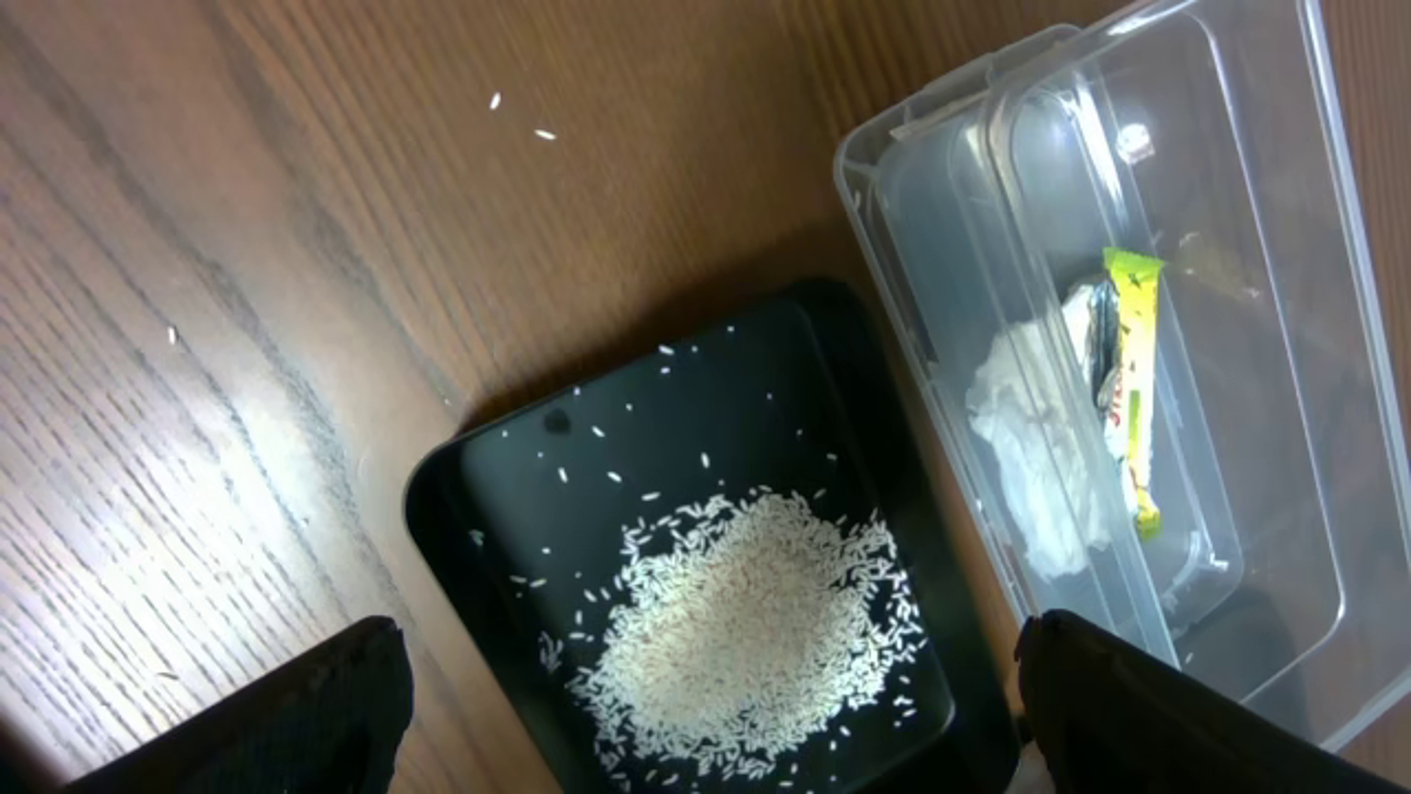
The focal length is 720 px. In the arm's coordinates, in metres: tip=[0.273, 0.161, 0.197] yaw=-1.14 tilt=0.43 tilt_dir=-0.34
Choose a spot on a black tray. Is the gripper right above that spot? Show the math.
Black tray: at (772, 398)
Where the gripper would land: (553, 405)
Gap right in the image ≈ 0.095 m
Gap up in the image ≈ -0.001 m
Image right, in the arm's axes = (cos(yaw), sin(yaw)) = (cos(-1.14), sin(-1.14)) = (0.418, -0.909)
Image up, in the arm's axes = (-sin(yaw), cos(yaw)) = (0.909, 0.418)
Move = gap right * image right + gap up * image up = 0.095 * (0.418, -0.909) + (-0.001) * (0.909, 0.418) = (0.039, -0.087) m
New position = tip + move = (0.273, 0.161) + (0.039, -0.087) = (0.312, 0.074) m
Length of the move = sqrt(0.039^2 + (-0.087)^2) = 0.095 m
Lined up (within 0.02 m)? 0.095 >= 0.02, so no
